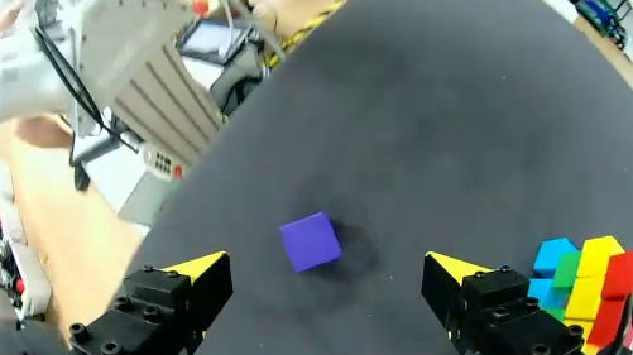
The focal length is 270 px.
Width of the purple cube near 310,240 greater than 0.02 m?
yes
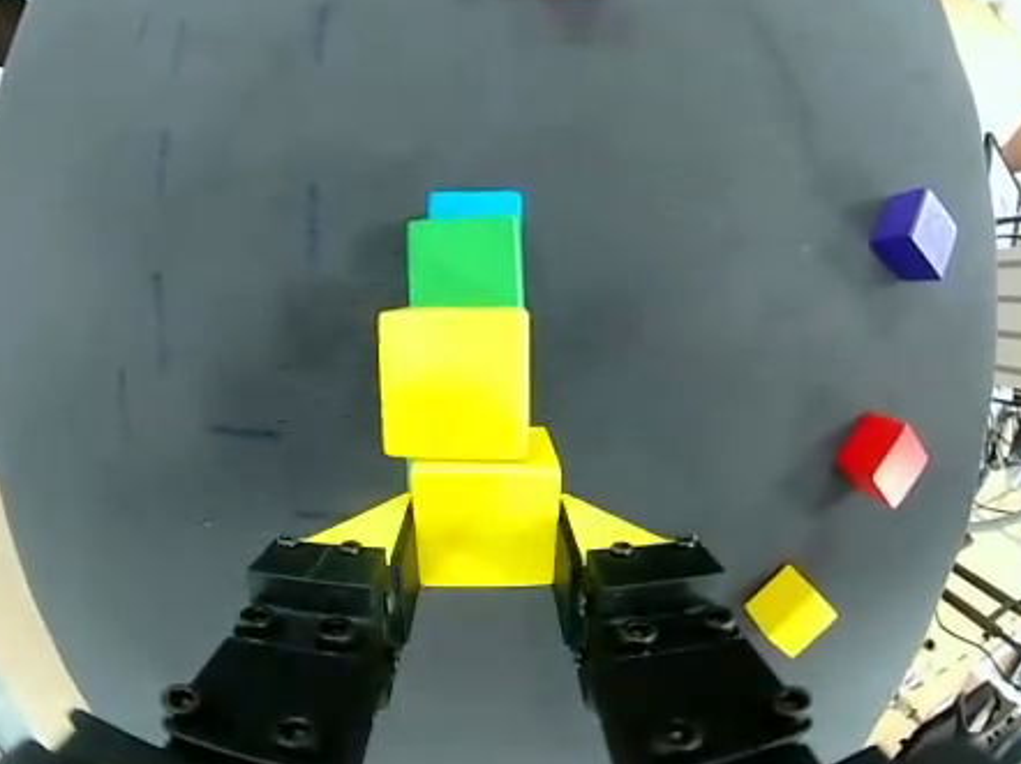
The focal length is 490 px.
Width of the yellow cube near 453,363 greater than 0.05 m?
no
